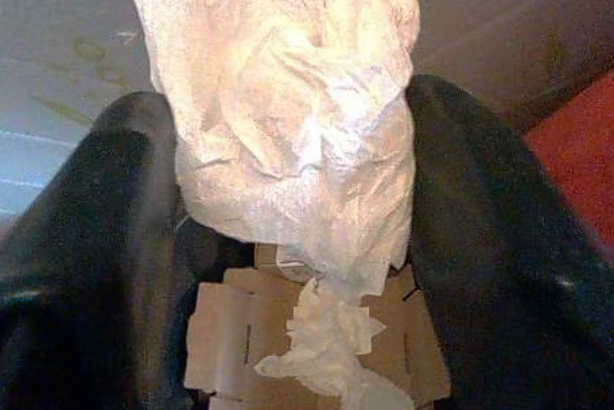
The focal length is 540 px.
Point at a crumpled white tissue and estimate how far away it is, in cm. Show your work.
Location: (283, 116)
Edges: (165, 96), (403, 103)
Size in pixels = sqrt((403 - 165)**2 + (103 - 96)**2) = 238 px
Physical size ~ 3.8 cm
Depth = focal length * physical size / size in pixels = 540 * 3.8 / 238 = 8.6 cm
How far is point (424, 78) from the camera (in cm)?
8.6
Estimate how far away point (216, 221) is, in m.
0.085
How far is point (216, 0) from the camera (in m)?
0.092
